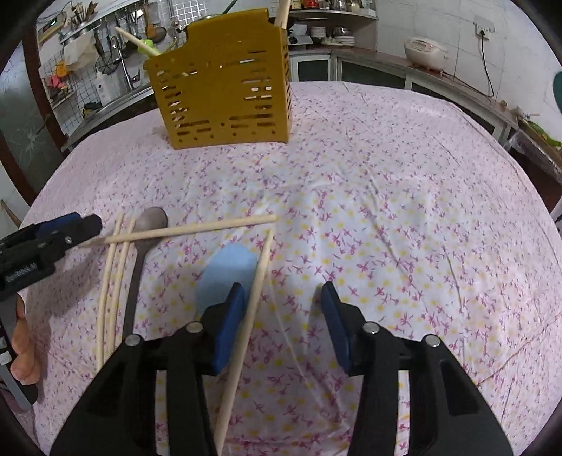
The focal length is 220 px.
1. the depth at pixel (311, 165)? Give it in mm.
198 millimetres.
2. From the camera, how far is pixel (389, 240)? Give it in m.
0.143 metres.
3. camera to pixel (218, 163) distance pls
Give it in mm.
213 millimetres.
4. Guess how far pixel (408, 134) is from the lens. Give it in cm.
23.7 centimetres.
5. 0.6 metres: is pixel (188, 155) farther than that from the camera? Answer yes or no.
No.
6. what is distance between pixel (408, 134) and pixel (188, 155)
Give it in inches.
11.3 inches.
